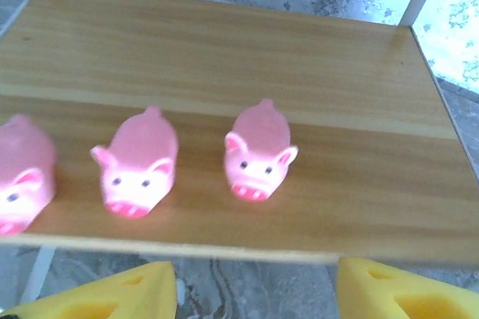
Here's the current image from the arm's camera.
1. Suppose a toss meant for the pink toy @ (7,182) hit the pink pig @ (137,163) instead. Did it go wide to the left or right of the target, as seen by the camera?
right
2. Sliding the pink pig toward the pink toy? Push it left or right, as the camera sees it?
left
